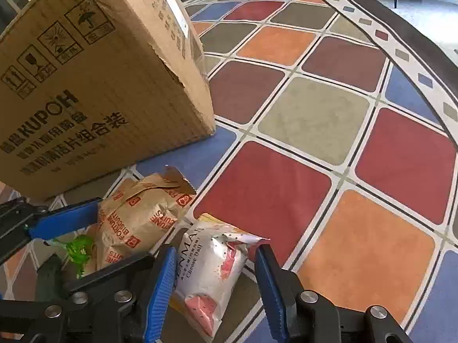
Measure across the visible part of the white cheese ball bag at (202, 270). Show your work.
Physical span ≈ 3.1 cm
Opposite edges: (178, 256), (233, 288)
Apparent span = √((233 - 178)² + (288 - 256)²) = 64 px
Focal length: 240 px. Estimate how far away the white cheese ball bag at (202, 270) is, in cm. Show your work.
Depth = focal length × physical span / apparent span = 240 × 3.1 / 64 = 11.6 cm
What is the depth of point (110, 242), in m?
0.12
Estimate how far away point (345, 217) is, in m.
0.12
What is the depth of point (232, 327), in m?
0.12
